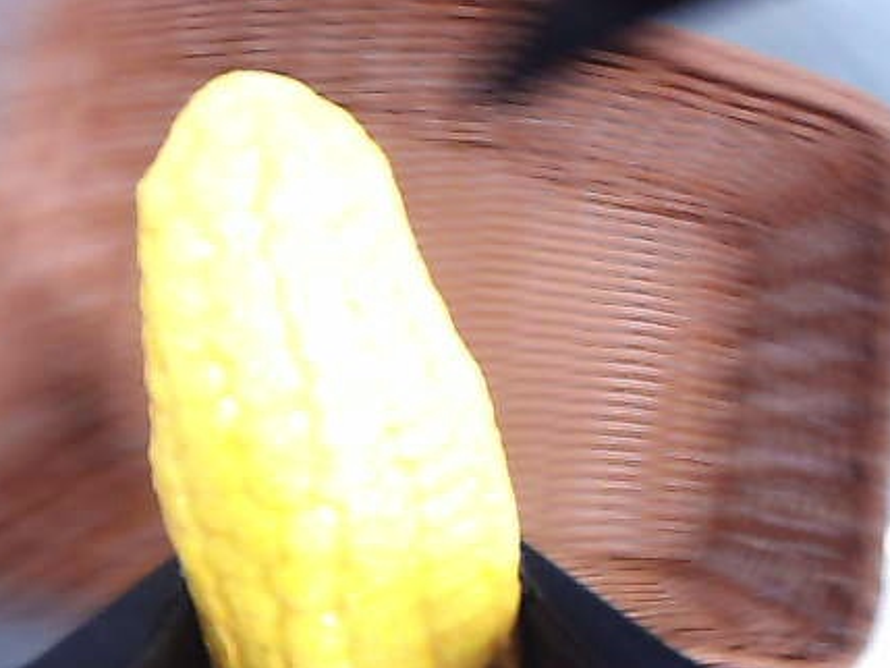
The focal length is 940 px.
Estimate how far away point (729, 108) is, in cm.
34.1
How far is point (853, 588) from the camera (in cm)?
31.5
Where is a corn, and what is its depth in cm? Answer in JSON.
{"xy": [324, 482], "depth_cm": 12.5}
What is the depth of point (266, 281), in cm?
12.1
